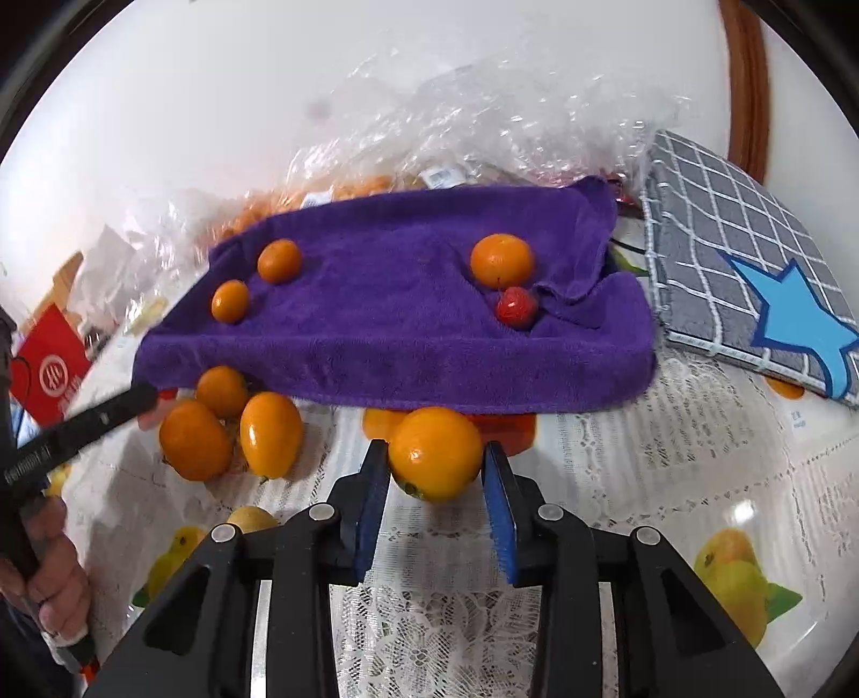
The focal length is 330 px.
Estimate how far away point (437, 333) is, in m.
0.19
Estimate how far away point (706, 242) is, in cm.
18.8
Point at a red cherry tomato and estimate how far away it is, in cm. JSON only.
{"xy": [517, 307], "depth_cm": 16.7}
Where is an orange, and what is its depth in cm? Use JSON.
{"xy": [435, 456], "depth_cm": 10.4}
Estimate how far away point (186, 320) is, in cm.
21.8
